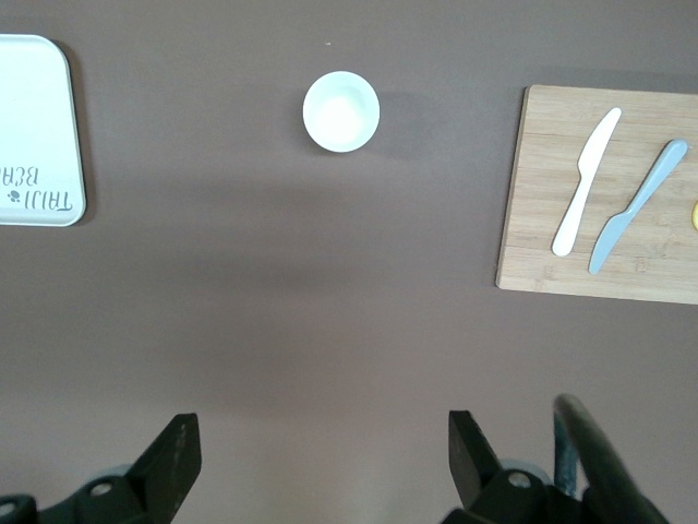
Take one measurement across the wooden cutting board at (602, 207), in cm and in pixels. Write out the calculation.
Physical size ≈ 23.9 cm
Edge pixels: (597, 296), (609, 90)
Size in pixels = sqrt((609 - 597)^2 + (296 - 90)^2) = 206 px
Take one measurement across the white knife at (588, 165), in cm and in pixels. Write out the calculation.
Physical size ≈ 16.9 cm
Edge pixels: (556, 255), (609, 111)
Size in pixels = sqrt((609 - 556)^2 + (255 - 111)^2) = 153 px
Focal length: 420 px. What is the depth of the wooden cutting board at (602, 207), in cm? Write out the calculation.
Distance from the camera = focal length * physical size / size in pixels = 420 * 23.9 / 206 = 48.7 cm
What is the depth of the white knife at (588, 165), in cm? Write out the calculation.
Distance from the camera = focal length * physical size / size in pixels = 420 * 16.9 / 153 = 46.4 cm
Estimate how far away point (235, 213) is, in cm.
52.8
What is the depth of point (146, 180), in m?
0.524
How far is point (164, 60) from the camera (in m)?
0.489
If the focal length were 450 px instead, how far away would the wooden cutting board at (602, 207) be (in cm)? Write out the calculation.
Distance from the camera = focal length * physical size / size in pixels = 450 * 23.9 / 206 = 52.2 cm
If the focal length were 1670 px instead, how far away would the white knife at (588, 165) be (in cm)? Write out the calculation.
Distance from the camera = focal length * physical size / size in pixels = 1670 * 16.9 / 153 = 184.5 cm
